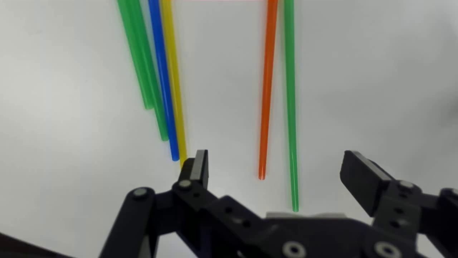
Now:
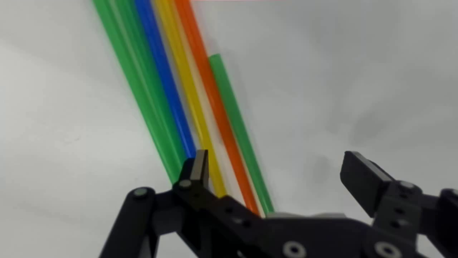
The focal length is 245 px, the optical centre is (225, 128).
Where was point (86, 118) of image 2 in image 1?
[49, 17]
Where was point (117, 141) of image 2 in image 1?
[73, 46]
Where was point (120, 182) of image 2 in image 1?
[69, 84]
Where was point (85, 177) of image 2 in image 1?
[37, 71]
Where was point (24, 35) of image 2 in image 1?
out of view
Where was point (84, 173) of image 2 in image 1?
[36, 67]
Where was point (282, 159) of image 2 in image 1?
[205, 95]
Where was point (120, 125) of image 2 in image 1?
[78, 32]
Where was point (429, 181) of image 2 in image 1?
[304, 136]
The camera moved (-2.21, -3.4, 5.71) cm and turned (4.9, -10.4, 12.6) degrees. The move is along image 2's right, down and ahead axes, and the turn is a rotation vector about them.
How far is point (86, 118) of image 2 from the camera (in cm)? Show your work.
Match in image 1: (49, 17)
Lens distortion: small
Corrected for the turn = (49, 17) rotated by (-4.9, 10.4, -12.6) degrees = (98, 82)
Parallax in y = 82 - 118 = -36 px
Pixels from centre = 82 - 128 = -46 px
Depth = (focal length * move down - pixels from centre * move ahead) / parallax = (245 * (-3.4) - (-46) * 5.71) / (-36) = (-833 - (-262.66)) / (-36) = -570.34 / (-36) = 15.8 cm
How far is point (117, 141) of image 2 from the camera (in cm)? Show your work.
Match in image 1: (73, 46)
Lens distortion: small
Corrected for the turn = (73, 46) rotated by (-4.9, 10.4, -12.6) degrees = (121, 101)
Parallax in y = 101 - 141 = -40 px
Pixels from centre = 101 - 128 = -27 px
Depth = (focal length * move down - pixels from centre * move ahead) / parallax = (245 * (-3.4) - (-27) * 5.71) / (-40) = (-833 - (-154.17)) / (-40) = -678.83 / (-40) = 17.0 cm
